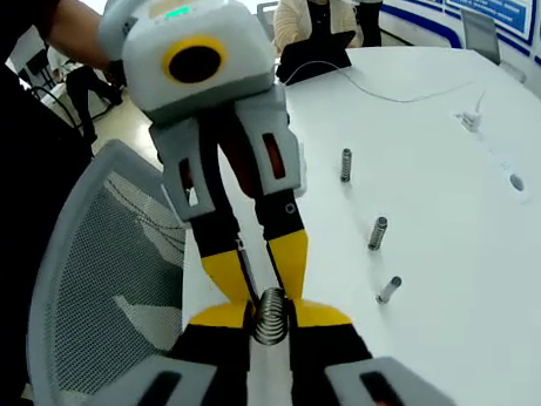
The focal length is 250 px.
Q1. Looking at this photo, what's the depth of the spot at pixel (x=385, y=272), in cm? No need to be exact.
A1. approx. 27cm

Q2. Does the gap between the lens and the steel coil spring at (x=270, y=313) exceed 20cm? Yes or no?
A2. no

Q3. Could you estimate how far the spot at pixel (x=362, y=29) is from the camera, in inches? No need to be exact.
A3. approx. 76in

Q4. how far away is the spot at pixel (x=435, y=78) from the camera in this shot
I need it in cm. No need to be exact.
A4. approx. 53cm

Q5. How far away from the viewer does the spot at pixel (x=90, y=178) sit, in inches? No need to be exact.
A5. approx. 11in

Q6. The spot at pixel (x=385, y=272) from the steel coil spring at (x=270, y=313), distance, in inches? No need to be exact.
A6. approx. 8in

